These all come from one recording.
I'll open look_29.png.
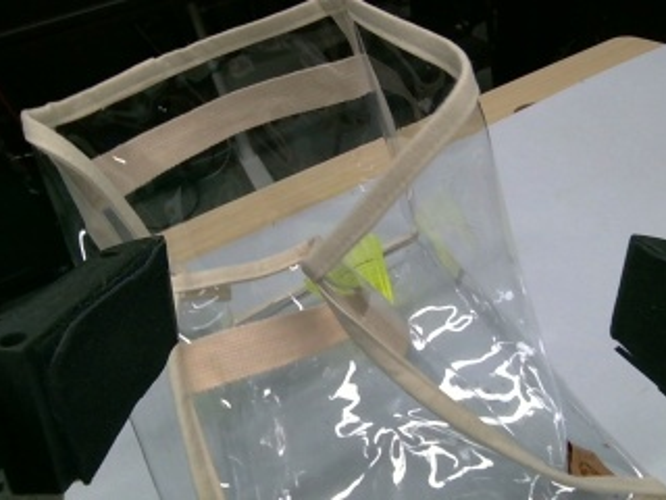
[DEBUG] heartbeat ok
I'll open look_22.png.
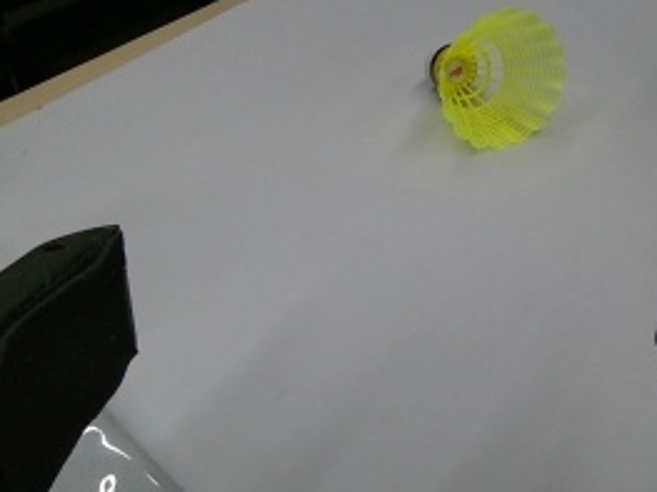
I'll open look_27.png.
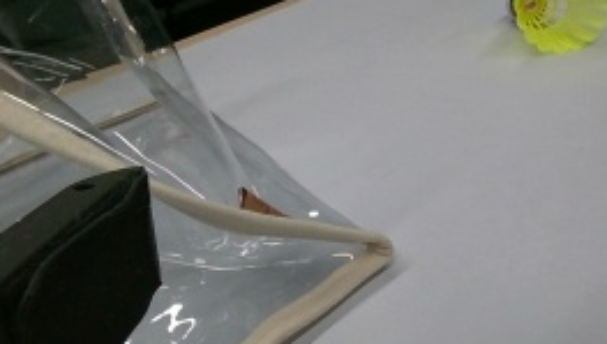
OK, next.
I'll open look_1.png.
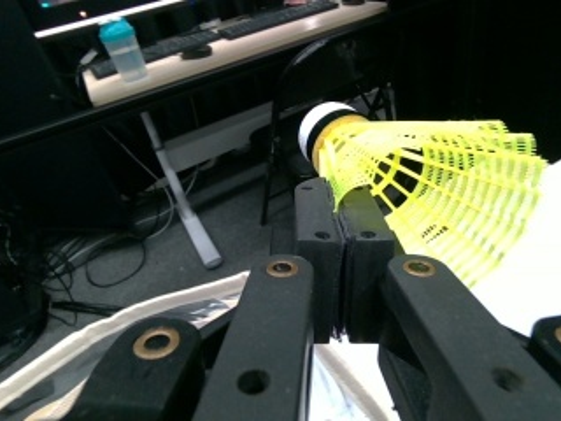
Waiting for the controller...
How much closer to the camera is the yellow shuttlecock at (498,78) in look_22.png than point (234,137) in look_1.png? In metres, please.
1.427 meters.

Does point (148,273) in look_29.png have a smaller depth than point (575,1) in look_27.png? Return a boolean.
True

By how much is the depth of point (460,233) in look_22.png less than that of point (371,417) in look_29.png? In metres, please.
0.053 meters.

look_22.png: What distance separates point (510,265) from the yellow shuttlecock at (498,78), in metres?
Approx. 0.113 meters.

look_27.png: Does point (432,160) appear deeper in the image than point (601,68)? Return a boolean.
False

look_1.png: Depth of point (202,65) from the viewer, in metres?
Approx. 1.095 meters.

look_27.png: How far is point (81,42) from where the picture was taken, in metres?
Approx. 0.339 meters.

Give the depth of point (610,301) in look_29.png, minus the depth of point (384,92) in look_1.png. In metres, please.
-0.959 meters.

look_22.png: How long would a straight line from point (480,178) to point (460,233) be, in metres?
Approx. 0.040 meters.

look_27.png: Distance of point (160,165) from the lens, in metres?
Approx. 0.290 meters.

